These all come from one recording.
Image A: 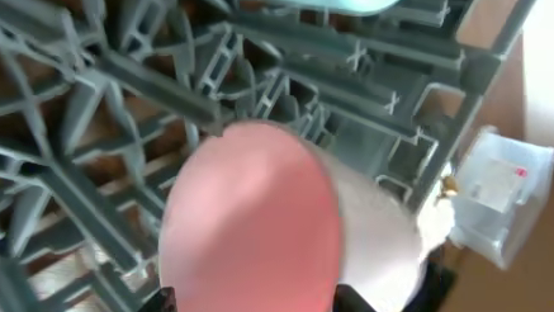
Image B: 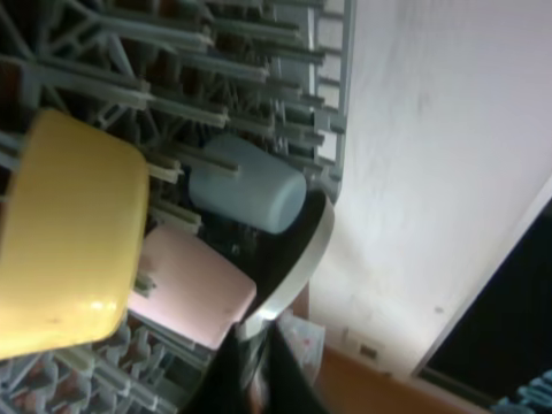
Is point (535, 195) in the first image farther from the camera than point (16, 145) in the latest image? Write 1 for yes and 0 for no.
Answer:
1
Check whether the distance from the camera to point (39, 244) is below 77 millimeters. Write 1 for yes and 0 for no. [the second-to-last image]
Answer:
0
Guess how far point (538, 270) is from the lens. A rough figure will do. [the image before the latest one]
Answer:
1043 millimeters
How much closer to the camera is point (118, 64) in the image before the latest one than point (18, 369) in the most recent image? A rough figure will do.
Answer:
84 millimeters
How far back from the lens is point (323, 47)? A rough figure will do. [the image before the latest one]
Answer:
182 millimeters
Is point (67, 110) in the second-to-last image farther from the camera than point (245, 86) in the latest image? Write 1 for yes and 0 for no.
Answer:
0
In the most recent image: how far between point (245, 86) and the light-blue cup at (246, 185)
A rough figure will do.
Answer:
140 millimeters
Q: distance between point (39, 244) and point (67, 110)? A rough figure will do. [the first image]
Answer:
65 millimeters
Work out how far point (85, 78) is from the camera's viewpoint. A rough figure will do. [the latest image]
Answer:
195 millimeters
